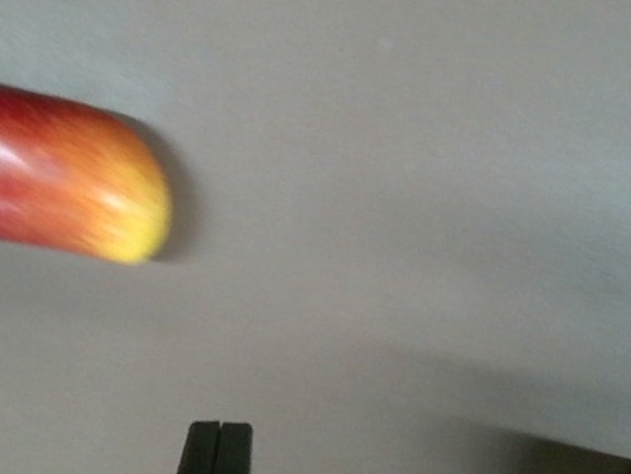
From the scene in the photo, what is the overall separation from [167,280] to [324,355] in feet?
0.265

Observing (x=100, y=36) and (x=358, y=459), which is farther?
(x=358, y=459)

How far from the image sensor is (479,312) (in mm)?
302

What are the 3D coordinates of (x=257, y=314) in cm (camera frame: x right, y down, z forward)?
(-2.8, 3.6, 30.3)

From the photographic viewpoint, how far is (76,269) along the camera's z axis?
30.2 cm

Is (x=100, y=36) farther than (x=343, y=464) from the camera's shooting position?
No

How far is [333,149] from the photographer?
29.4cm

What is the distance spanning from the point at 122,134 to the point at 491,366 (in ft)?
0.633

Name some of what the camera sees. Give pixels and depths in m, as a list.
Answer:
- oblong red-and-yellow mango-like fruit (37, 171): 0.243 m

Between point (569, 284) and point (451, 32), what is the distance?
0.402 ft

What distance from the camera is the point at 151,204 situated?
260mm

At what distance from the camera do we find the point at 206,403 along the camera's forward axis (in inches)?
12.15

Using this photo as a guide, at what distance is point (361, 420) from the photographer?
309 mm

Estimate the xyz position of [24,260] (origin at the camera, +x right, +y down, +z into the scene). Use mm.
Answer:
(-140, 11, 302)

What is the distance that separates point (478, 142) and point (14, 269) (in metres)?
0.223

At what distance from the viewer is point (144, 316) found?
0.998 feet

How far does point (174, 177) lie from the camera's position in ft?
0.971
